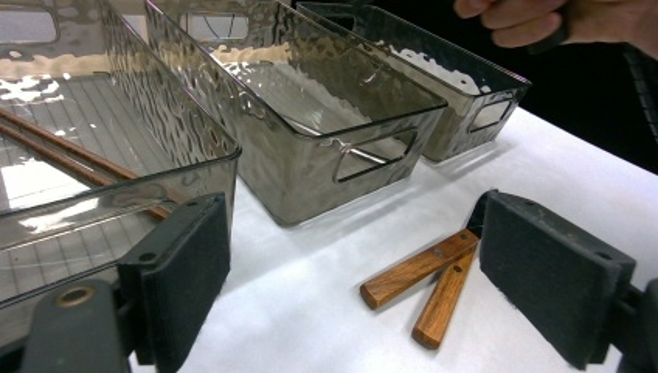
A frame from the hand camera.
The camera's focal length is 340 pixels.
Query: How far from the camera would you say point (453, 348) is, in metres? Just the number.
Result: 0.19
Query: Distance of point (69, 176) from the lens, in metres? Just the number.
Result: 0.22
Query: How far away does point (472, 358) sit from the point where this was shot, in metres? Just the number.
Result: 0.19
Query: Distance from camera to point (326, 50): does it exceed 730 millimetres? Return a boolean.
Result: false
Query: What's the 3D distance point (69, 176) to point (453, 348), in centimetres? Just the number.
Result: 27
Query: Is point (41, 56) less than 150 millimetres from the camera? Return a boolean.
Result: false
